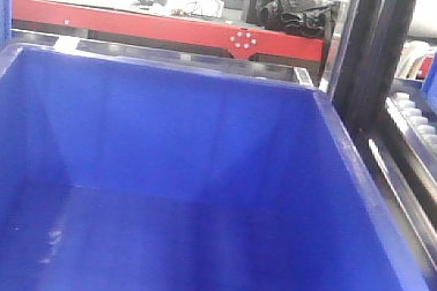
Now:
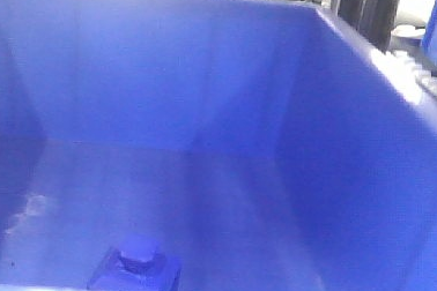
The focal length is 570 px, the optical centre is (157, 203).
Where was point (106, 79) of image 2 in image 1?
[128, 138]
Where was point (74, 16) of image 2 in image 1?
[102, 86]
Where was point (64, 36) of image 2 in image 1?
[92, 102]
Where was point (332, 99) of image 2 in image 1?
[318, 184]
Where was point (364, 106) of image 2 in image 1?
[341, 204]
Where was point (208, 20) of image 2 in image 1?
[219, 95]
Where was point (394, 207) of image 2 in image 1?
out of view
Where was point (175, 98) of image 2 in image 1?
[186, 157]
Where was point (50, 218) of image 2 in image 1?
[74, 268]
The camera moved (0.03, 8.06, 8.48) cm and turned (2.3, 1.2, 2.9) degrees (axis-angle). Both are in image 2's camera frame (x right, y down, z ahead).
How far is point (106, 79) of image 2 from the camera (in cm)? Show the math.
Match in image 1: (128, 138)
Lens distortion: small
Without the rotation = (128, 138) rotated by (-2.3, -1.2, -2.9) degrees = (113, 163)
Disparity in y = 163 - 79 = 84 px
Pixels from centre = 163 - 203 = -40 px
Depth = (focal length · move down - pixels from centre · move ahead) / disparity = (570 · 8.06 - (-40) · 8.48) / 84 = (4594.2 - (-339.2)) / 84 = 4933.4 / 84 = 58.7 cm
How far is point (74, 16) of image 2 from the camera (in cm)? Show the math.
Match in image 1: (102, 86)
Lens distortion: small
Without the rotation = (102, 86) rotated by (-2.3, -1.2, -2.9) degrees = (85, 113)
Disparity in y = 113 - 16 = 97 px
Pixels from centre = 113 - 203 = -90 px
Depth = (focal length · move down - pixels from centre · move ahead) / disparity = (570 · 8.06 - (-90) · 8.48) / 97 = (4594.2 - (-763.2)) / 97 = 5357.4 / 97 = 55.2 cm
